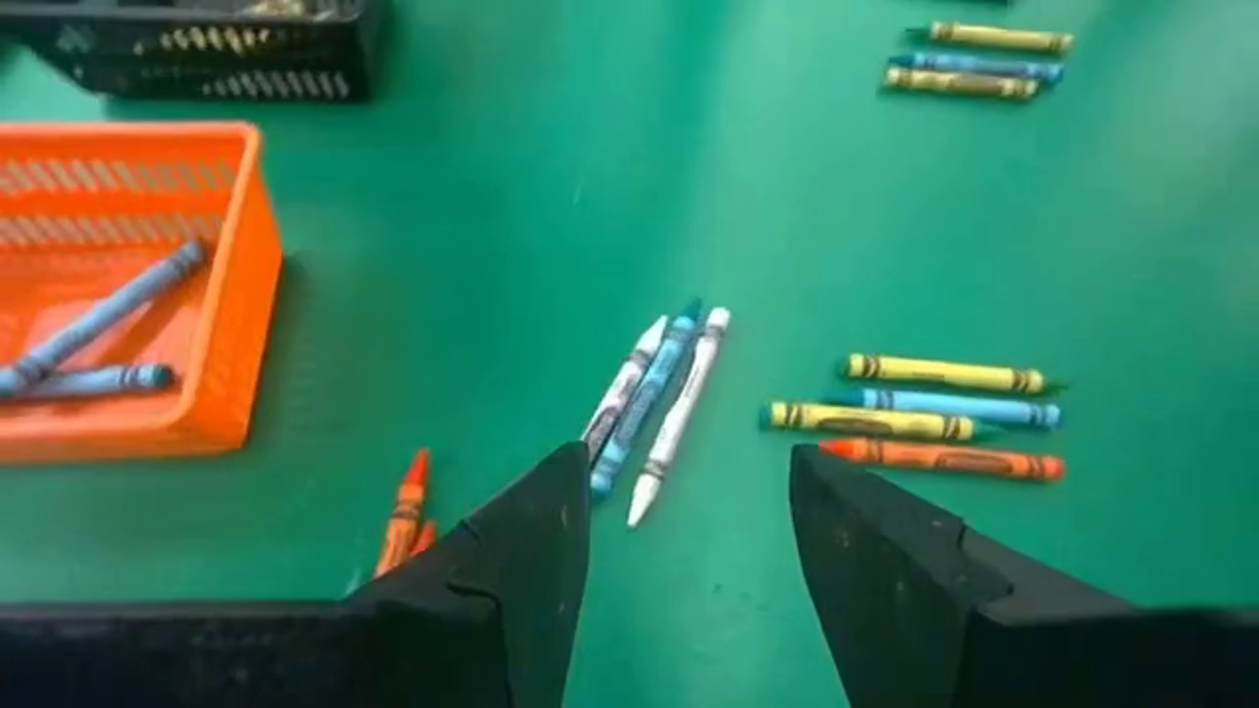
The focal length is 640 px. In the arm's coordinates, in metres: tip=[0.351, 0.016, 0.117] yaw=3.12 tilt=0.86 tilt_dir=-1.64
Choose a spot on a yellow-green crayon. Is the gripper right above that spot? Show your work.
Yellow-green crayon: pixel (801, 415)
Going straight down, the gripper lands at: (646, 589)
Error right in the image ≈ 0.059 m
Error up in the image ≈ 0.061 m
Image right, in the arm's axes = (cos(yaw), sin(yaw)) = (cos(3.12), sin(3.12)) = (-1.000, 0.022)
Image up, in the arm's axes = (-sin(yaw), cos(yaw)) = (-0.022, -1.000)
Move = error right × image right + error up × image up = 0.059 × (-1.000, 0.022) + 0.061 × (-0.022, -1.000) = (-0.060, -0.060) m
Target = tip + move = (0.351, 0.016) + (-0.060, -0.060) = (0.291, -0.044) m
Length of the move = √((-0.060)² + (-0.060)²) = 0.085 m
Lined up (within 0.02 m)? 0.085 ≥ 0.02, so no
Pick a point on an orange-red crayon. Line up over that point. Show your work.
Orange-red crayon: pixel (1037, 469)
Going straight down, the gripper lands at: (646, 589)
Error right in the image ≈ 0.146 m
Error up in the image ≈ 0.043 m
Image right, in the arm's axes = (cos(yaw), sin(yaw)) = (cos(3.12), sin(3.12)) = (-1.000, 0.022)
Image up, in the arm's axes = (-sin(yaw), cos(yaw)) = (-0.022, -1.000)
Move = error right × image right + error up × image up = 0.146 × (-1.000, 0.022) + 0.043 × (-0.022, -1.000) = (-0.147, -0.040) m
Target = tip + move = (0.351, 0.016) + (-0.147, -0.040) = (0.204, -0.024) m
Length of the move = √((-0.147)² + (-0.040)²) = 0.152 m
Already lined up (within 0.02 m)? 0.152 ≥ 0.02, so no
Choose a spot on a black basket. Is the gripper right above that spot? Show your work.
Black basket: pixel (211, 50)
Going straight down, the gripper lands at: (646, 589)
Error right in the image ≈ -0.187 m
Error up in the image ≈ 0.208 m
Image right, in the arm's axes = (cos(yaw), sin(yaw)) = (cos(3.12), sin(3.12)) = (-1.000, 0.022)
Image up, in the arm's axes = (-sin(yaw), cos(yaw)) = (-0.022, -1.000)
Move = error right × image right + error up × image up = -0.187 × (-1.000, 0.022) + 0.208 × (-0.022, -1.000) = (0.182, -0.212) m
Target = tip + move = (0.351, 0.016) + (0.182, -0.212) = (0.533, -0.196) m
Length of the move = √(0.182² + (-0.212)²) = 0.279 m
Lined up (within 0.02 m)? 0.279 ≥ 0.02, so no
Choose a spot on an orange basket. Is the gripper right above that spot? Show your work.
Orange basket: pixel (115, 189)
Going straight down, the gripper lands at: (646, 589)
Error right in the image ≈ -0.199 m
Error up in the image ≈ 0.131 m
Image right, in the arm's axes = (cos(yaw), sin(yaw)) = (cos(3.12), sin(3.12)) = (-1.000, 0.022)
Image up, in the arm's axes = (-sin(yaw), cos(yaw)) = (-0.022, -1.000)
Move = error right × image right + error up × image up = -0.199 × (-1.000, 0.022) + 0.131 × (-0.022, -1.000) = (0.196, -0.135) m
Target = tip + move = (0.351, 0.016) + (0.196, -0.135) = (0.547, -0.119) m
Length of the move = √(0.196² + (-0.135)²) = 0.238 m
Lined up (within 0.02 m)? 0.238 ≥ 0.02, so no
